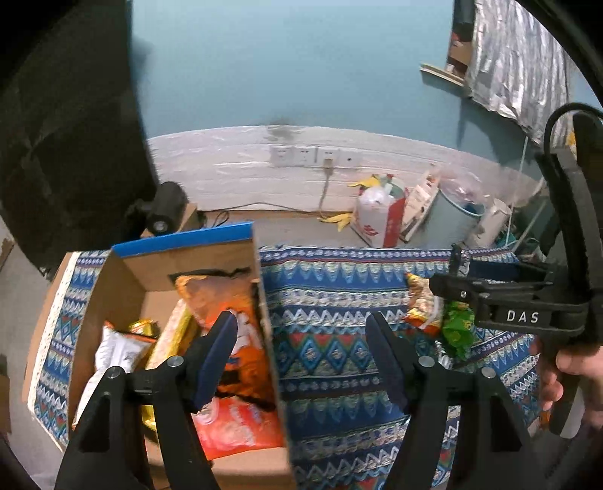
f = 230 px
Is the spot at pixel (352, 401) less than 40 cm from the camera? yes
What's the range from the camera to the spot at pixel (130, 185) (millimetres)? 649 mm
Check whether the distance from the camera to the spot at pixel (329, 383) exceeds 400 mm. no
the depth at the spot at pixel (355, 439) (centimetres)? 20.4 cm
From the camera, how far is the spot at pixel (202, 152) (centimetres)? 77.5 cm
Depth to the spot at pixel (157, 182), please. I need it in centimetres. 82.7 cm
